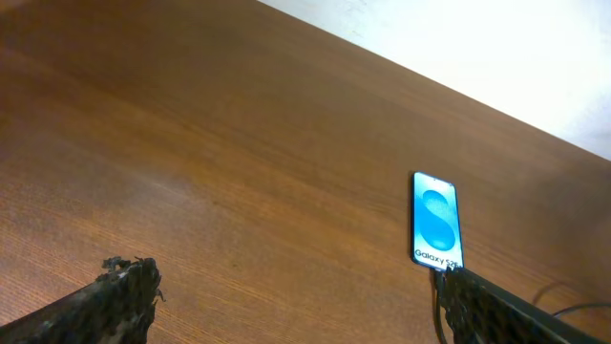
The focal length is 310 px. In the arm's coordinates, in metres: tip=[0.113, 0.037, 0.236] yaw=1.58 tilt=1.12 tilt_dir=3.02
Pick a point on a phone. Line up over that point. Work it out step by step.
Phone: pixel (435, 223)
Spot straight below the gripper: below the picture
Error right in the picture ≈ 0.265 m
Error up in the picture ≈ 0.184 m
Picture right, in the arm's axes = (cos(yaw), sin(yaw)) = (cos(1.58), sin(1.58)) = (-0.009, 1.000)
Picture up, in the arm's axes = (-sin(yaw), cos(yaw)) = (-1.000, -0.009)
Move = error right × picture right + error up × picture up = 0.265 × (-0.009, 1.000) + 0.184 × (-1.000, -0.009) = (-0.186, 0.263) m
Goal = tip + move = (0.113, 0.037) + (-0.186, 0.263) = (-0.073, 0.300) m
Distance to move = √((-0.186)² + 0.263²) = 0.322 m
Lined up already (within 0.02 m)? 0.322 ≥ 0.02, so no
